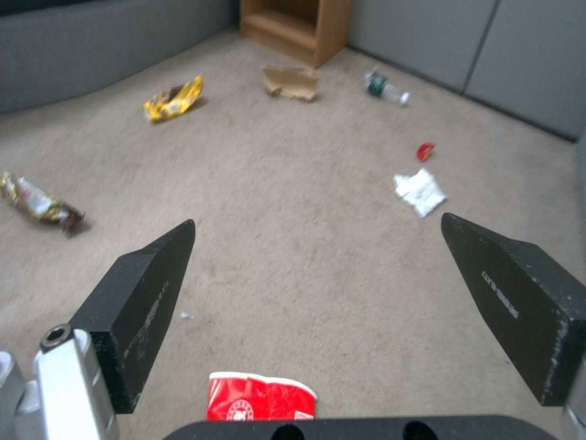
Using depth, how far is the spot at pixel (278, 360) from the spot at pixel (292, 43)?

About 39.8in

Of the two, the spot at pixel (388, 401) and the spot at pixel (352, 49), which one is farther back?

The spot at pixel (352, 49)

Need to know if the spot at pixel (215, 53) is further from the camera than the spot at pixel (278, 360).

Yes

Tell me the distance from the viewpoint to the spot at pixel (27, 313).

About 19.1in

In this photo, does the spot at pixel (266, 366) lie less than 39in from the point the shot was taken from?

Yes

What's the depth of the spot at pixel (292, 43) in this frame?

About 47.5in

